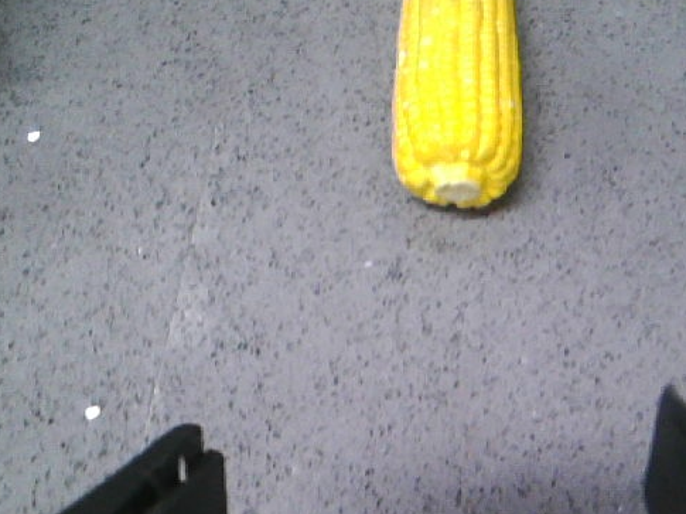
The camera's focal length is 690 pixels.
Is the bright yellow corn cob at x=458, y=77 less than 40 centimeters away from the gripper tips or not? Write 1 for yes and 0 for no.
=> 1
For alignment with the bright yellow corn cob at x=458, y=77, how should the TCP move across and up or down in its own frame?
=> right: 1.1 centimeters / up: 4.9 centimeters
